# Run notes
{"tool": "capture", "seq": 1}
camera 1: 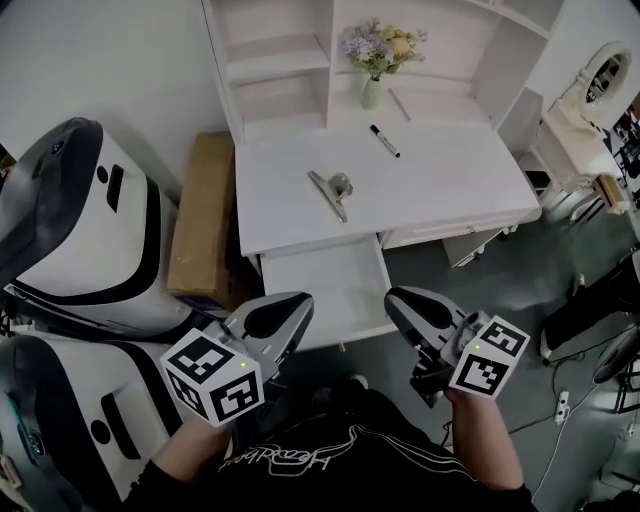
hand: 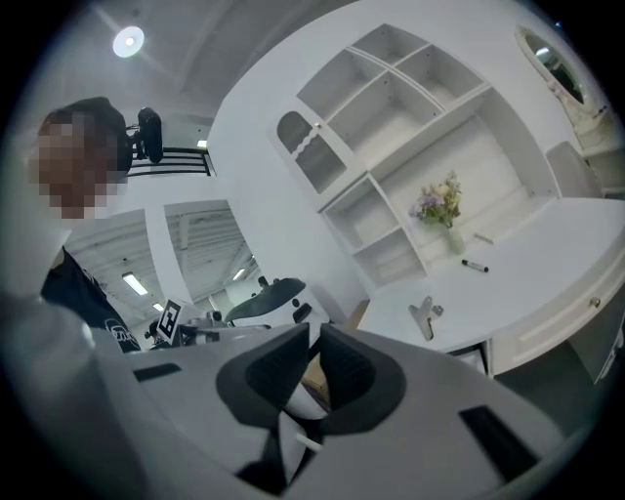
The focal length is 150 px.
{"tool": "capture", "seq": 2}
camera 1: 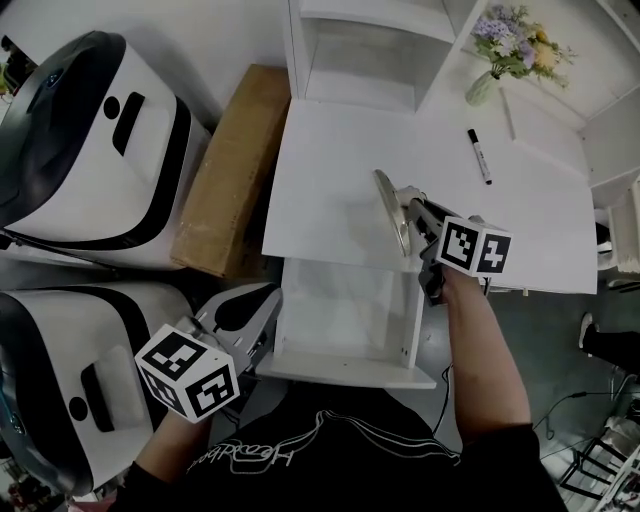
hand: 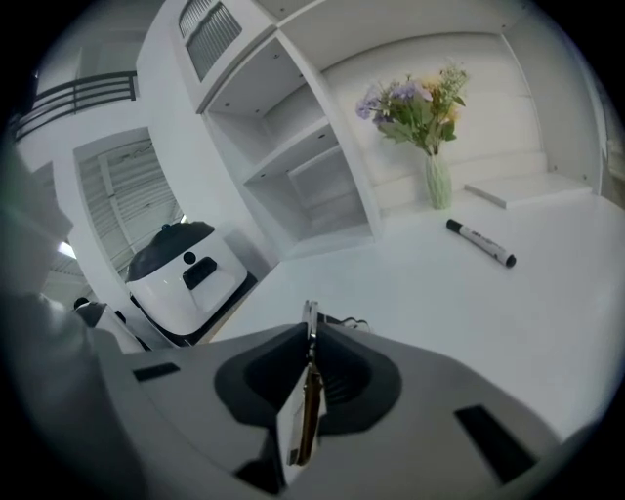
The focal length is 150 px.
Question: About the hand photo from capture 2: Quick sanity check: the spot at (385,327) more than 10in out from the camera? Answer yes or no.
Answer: No.

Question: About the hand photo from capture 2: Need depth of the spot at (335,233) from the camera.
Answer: 16.2in, roughly.

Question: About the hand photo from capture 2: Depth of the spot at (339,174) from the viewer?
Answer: Somewhere near 18.4in.

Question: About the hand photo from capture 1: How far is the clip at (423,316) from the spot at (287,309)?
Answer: roughly 25.7in

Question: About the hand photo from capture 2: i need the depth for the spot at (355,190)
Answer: 18.8in, roughly.

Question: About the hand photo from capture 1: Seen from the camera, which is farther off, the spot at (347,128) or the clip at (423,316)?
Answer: My answer is the spot at (347,128).

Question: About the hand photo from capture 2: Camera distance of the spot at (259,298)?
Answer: It's 12.0in away.

